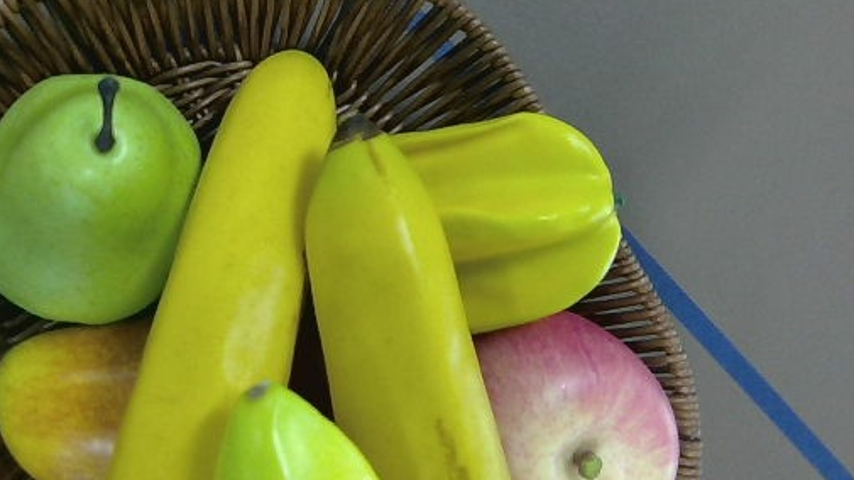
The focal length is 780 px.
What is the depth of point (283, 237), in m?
0.194
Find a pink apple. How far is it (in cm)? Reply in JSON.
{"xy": [585, 426], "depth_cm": 21.9}
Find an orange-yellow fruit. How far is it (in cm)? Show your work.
Pixel: (60, 401)
Opposite edges: (34, 479), (80, 328)
Apparent size = √((80 − 34)² + (479 − 328)²) = 158 px
Real size ≈ 4.2 cm
Distance = focal length × real size ÷ apparent size = 780 × 4.2 ÷ 158 = 20.7 cm
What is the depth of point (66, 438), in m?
0.210
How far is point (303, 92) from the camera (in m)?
0.220
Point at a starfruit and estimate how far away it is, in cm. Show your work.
Pixel: (525, 207)
Opposite edges: (484, 122), (566, 308)
Apparent size = √((566 − 484)² + (308 − 122)²) = 203 px
Real size ≈ 5.9 cm
Distance = focal length × real size ÷ apparent size = 780 × 5.9 ÷ 203 = 22.7 cm
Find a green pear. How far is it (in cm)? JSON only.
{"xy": [76, 196], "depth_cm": 20.0}
